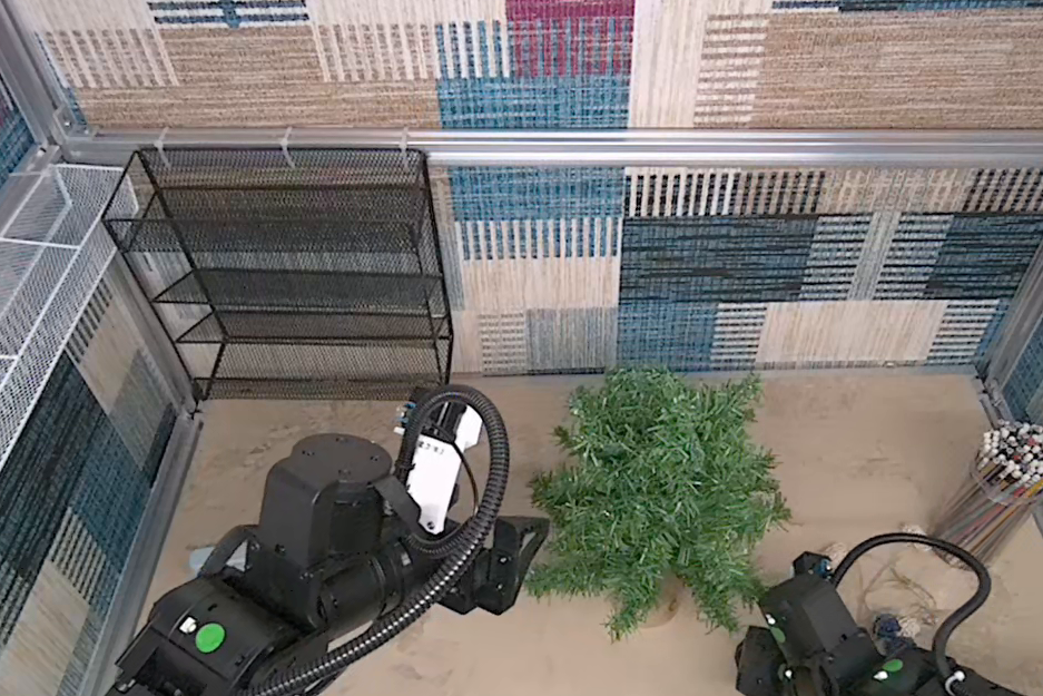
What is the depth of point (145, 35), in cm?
87.3
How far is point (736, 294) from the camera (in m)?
1.174
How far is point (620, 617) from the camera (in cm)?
78.1
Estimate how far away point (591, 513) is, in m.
0.772
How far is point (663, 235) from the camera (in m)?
1.104
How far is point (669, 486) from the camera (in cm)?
74.5
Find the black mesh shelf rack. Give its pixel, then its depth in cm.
(246, 258), 110.5 cm
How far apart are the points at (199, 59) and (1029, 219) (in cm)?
100.8
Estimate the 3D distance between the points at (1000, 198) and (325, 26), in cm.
82.7
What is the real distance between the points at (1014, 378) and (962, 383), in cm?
7.9
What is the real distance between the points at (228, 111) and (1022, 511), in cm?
98.9
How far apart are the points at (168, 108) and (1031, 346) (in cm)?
115.2
